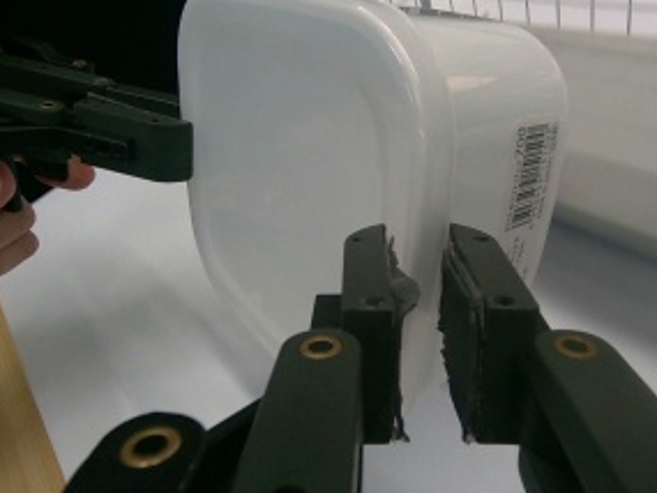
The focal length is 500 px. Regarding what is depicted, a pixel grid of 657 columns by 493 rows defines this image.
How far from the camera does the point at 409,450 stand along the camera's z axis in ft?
0.672

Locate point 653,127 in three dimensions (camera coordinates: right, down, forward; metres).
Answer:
(0.170, -0.062, 0.246)

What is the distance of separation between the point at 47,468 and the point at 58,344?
2.97 inches

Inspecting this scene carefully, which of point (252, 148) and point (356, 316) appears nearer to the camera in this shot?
point (356, 316)

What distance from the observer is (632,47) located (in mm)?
296

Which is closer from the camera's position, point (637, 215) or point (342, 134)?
point (342, 134)

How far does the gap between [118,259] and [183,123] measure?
0.209 m

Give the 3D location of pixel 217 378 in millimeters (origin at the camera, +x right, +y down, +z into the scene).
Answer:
(-57, 69, 267)

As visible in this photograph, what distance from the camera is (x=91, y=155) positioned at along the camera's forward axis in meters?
0.189

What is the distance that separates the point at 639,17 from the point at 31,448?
48.1cm

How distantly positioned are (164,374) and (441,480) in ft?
0.531

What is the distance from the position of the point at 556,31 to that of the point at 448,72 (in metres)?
0.284

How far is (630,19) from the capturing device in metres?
0.327

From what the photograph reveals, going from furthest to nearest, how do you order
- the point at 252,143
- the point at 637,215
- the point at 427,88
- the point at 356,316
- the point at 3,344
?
the point at 3,344 > the point at 637,215 > the point at 252,143 > the point at 427,88 > the point at 356,316

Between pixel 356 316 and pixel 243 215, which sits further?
pixel 243 215

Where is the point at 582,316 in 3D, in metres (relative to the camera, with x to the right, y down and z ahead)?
(0.112, 0.031, 0.212)

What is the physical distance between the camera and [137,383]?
286mm

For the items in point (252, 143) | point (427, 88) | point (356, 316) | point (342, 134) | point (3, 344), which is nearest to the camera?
point (356, 316)

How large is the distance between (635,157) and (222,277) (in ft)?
0.682

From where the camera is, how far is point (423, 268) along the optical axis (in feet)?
0.371

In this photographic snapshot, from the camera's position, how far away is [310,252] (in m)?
0.171

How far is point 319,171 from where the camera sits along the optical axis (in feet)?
0.501

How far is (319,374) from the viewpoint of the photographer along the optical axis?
65mm
